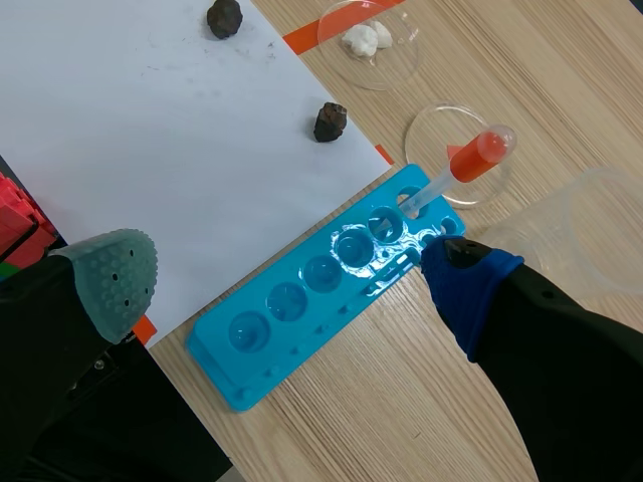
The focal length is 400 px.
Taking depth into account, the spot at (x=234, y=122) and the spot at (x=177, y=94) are four centimetres apart.
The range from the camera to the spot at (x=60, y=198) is twenty-four centimetres.
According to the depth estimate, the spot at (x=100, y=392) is twenty-three centimetres from the camera.
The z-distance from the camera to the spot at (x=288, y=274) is twenty-one centimetres.
